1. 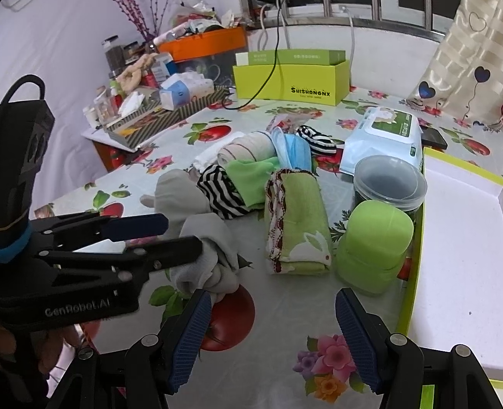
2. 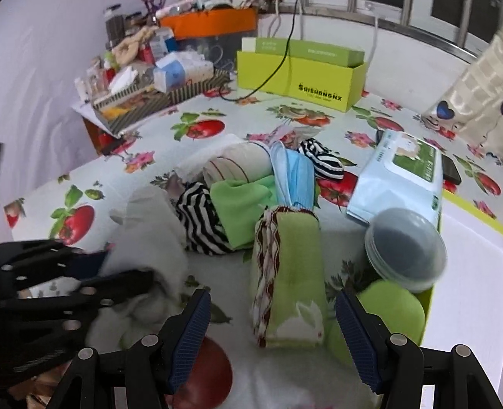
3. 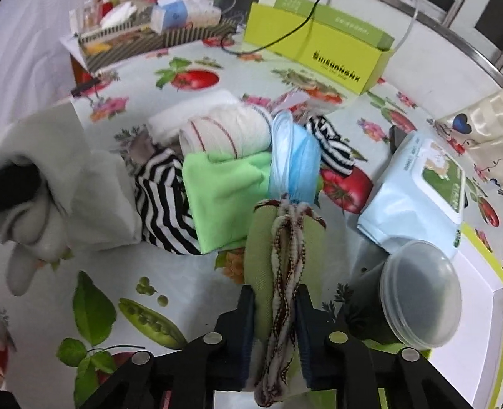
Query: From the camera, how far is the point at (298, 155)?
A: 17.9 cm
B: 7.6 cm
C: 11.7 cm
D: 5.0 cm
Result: A: 17.9 cm
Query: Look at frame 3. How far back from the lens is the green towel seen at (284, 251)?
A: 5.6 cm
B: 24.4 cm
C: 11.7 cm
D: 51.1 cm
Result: C: 11.7 cm
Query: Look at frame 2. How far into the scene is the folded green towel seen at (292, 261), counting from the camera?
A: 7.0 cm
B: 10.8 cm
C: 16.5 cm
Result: C: 16.5 cm
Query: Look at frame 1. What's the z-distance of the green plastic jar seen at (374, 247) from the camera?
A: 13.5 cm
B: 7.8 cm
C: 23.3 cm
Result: A: 13.5 cm
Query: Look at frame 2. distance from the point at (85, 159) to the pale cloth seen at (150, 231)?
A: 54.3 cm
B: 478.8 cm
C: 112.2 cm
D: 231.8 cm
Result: C: 112.2 cm
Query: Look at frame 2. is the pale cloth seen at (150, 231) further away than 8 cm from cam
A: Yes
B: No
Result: A: Yes
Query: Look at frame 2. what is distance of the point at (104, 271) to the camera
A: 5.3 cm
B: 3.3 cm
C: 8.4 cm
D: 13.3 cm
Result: D: 13.3 cm
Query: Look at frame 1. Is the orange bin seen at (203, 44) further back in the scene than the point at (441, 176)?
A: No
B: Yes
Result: B: Yes
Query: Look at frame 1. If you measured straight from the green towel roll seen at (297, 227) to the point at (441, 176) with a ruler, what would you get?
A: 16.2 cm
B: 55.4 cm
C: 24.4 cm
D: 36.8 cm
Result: C: 24.4 cm
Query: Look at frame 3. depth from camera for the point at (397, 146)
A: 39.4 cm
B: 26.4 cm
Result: B: 26.4 cm
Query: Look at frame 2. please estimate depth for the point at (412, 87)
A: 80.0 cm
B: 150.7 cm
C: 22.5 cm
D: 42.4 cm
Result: D: 42.4 cm
